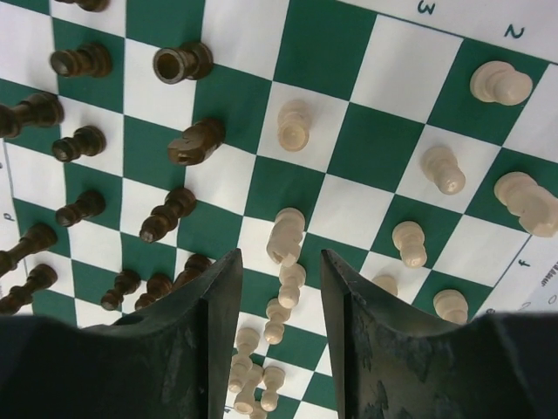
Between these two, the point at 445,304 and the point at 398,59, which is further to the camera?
the point at 445,304

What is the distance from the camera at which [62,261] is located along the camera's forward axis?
235 mm

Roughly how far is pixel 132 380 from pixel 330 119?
0.458 ft

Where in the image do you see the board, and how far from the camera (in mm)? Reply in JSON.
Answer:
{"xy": [405, 78], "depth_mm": 151}

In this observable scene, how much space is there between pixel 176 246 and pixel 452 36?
181mm

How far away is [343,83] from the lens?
0.510 feet

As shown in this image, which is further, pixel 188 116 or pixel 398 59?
pixel 188 116

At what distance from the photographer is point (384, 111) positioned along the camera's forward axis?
158mm

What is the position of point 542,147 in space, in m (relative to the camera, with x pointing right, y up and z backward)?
(0.120, 0.030, -0.156)

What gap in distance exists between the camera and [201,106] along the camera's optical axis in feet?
0.558

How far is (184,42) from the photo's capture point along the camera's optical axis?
157 mm

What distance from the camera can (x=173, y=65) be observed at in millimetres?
135

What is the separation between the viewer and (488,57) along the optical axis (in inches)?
5.60

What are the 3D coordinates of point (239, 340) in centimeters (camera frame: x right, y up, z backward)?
(-2.9, -8.6, -23.2)

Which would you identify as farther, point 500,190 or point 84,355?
point 500,190

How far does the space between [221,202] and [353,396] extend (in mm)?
131

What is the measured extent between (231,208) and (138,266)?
0.083m

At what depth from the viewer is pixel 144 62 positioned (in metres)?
0.165
